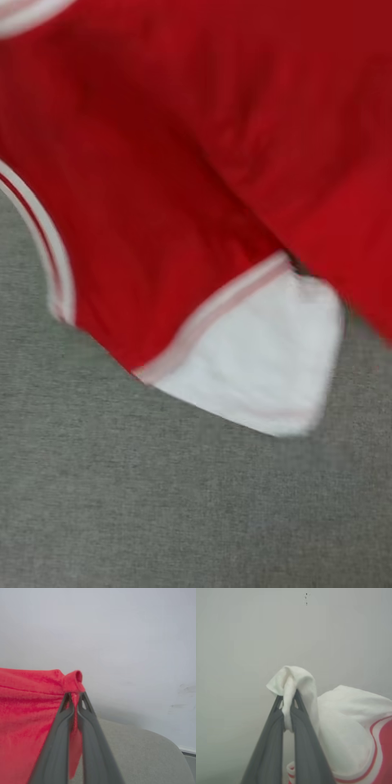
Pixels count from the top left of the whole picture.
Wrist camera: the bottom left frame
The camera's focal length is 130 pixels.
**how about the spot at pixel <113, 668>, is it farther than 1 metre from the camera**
no

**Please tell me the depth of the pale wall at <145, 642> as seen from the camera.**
0.369 metres

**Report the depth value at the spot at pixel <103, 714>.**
0.606 metres

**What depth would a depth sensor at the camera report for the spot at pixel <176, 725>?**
0.628 metres

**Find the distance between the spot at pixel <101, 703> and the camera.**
0.558 metres

